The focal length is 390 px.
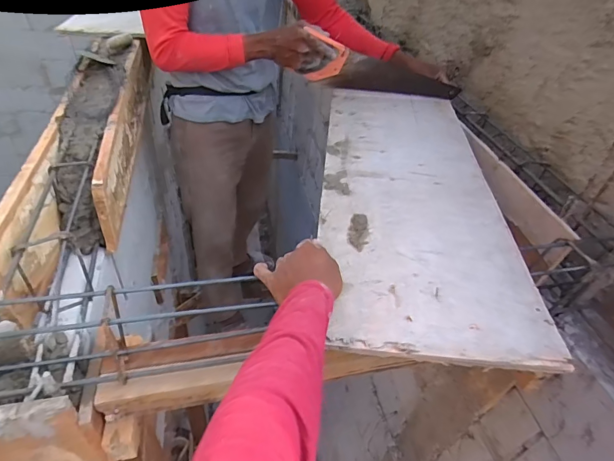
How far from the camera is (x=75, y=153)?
2.562 feet

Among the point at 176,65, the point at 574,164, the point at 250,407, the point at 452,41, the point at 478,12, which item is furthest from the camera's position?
the point at 452,41

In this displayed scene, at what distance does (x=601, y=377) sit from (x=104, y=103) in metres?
1.128

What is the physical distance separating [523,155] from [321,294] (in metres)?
0.706

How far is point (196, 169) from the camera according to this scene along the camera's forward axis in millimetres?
1201

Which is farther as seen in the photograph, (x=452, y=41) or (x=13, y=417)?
(x=452, y=41)

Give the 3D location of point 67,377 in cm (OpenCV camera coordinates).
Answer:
(-34.7, 21.3, 57.5)

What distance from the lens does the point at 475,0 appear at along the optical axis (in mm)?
1103

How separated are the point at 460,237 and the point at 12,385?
713 mm

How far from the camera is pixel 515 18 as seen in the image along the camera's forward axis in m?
0.959

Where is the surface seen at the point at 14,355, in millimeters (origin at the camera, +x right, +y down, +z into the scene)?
(-436, 186, 593)

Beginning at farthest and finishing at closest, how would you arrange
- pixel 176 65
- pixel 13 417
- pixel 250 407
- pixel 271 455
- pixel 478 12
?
pixel 478 12, pixel 176 65, pixel 13 417, pixel 250 407, pixel 271 455

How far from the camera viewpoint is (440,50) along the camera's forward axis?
50.81 inches

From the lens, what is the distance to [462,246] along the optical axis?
619 millimetres

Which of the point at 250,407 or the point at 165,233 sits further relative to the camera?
the point at 165,233

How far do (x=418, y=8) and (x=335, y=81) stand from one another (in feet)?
2.012

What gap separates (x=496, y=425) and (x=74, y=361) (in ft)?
2.964

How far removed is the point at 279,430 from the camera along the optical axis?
0.278 m

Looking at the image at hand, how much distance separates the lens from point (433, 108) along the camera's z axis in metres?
0.991

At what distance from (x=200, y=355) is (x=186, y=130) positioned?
71.6 centimetres

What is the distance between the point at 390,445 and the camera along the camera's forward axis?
4.955ft

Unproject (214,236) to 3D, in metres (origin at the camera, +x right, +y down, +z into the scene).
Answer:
(-0.315, 0.020, 1.345)

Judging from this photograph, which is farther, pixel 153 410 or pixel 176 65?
pixel 176 65
